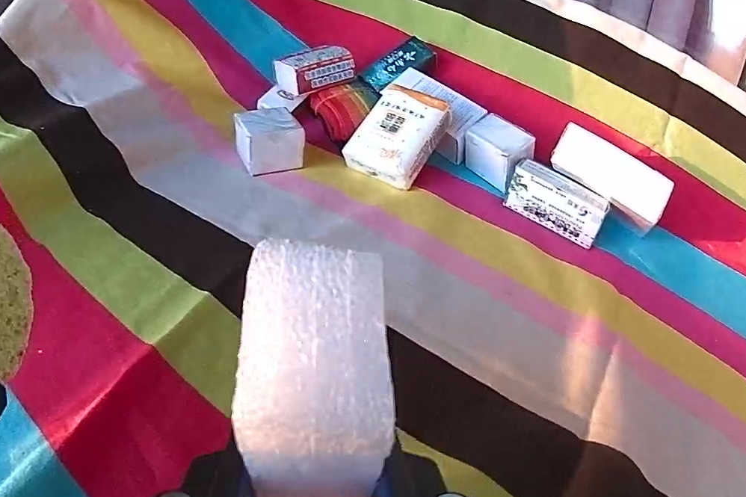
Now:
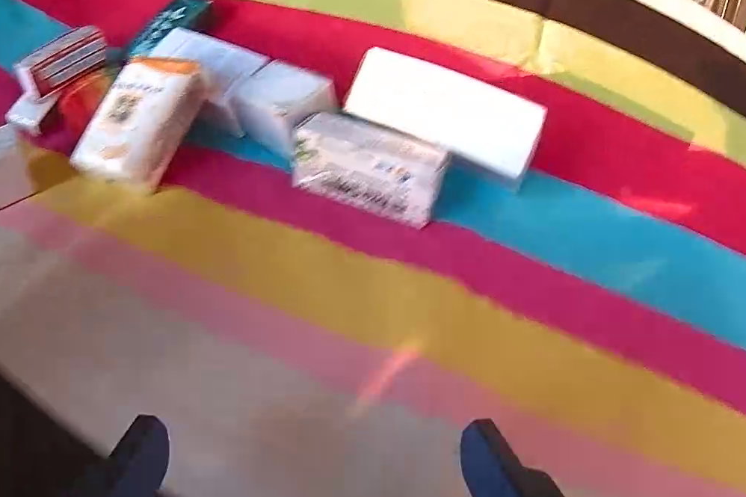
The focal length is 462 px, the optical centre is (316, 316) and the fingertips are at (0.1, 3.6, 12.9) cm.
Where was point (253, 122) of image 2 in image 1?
[474, 156]
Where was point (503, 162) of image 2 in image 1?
[645, 215]
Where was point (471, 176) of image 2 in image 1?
[616, 220]
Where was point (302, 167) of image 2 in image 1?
[514, 194]
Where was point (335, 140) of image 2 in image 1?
[541, 180]
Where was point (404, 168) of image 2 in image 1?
[584, 207]
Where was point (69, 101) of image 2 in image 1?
[325, 103]
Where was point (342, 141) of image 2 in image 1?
[546, 182]
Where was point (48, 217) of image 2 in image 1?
[320, 188]
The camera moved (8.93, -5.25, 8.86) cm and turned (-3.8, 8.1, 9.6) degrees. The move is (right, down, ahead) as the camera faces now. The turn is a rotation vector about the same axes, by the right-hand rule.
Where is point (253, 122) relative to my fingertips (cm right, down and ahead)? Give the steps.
Same point in image 1: (474, 156)
Lens distortion: too large to triangulate
Depth by eye ≈ 24.5 cm
Right of the camera ≈ -3.6 cm
Down from the camera ≈ -11.0 cm
Offset = (right, down, depth) - fingertips = (-3.6, -11.0, 24.5) - (0.1, 3.6, 12.9) = (-3.7, -14.6, 11.6) cm
Between the fingers? no
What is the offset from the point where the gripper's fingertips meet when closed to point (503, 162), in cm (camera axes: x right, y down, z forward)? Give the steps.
Same point in image 1: (645, 215)
Lens distortion: too large to triangulate
Depth by eye ≈ 19.9 cm
Right of the camera ≈ 8.9 cm
Down from the camera ≈ -7.3 cm
Offset = (right, down, depth) - fingertips = (8.9, -7.3, 19.9) - (0.1, 3.6, 12.9) = (8.8, -10.9, 7.0) cm
Between the fingers? no
